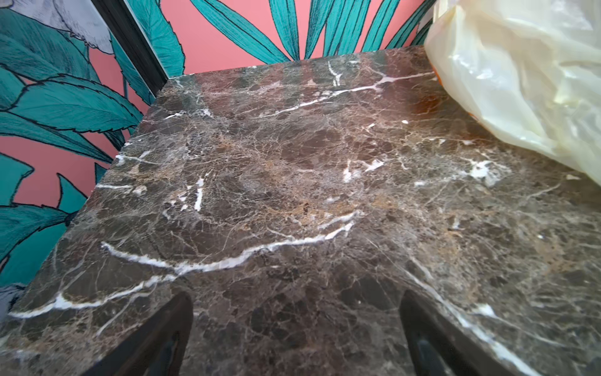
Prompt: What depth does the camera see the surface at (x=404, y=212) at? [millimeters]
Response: The surface at (x=404, y=212) is at a depth of 169 millimeters.

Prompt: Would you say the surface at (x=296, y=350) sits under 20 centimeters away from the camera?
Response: yes

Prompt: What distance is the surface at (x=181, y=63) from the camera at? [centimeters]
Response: Relative to the camera, the surface at (x=181, y=63) sits at a depth of 39.8 centimeters.

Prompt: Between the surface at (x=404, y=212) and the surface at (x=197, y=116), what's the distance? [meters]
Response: The real-world distance between the surface at (x=404, y=212) and the surface at (x=197, y=116) is approximately 0.273 meters.

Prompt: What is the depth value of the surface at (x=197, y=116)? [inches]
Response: In this image, the depth of the surface at (x=197, y=116) is roughly 11.4 inches.

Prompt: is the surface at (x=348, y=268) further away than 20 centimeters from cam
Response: no

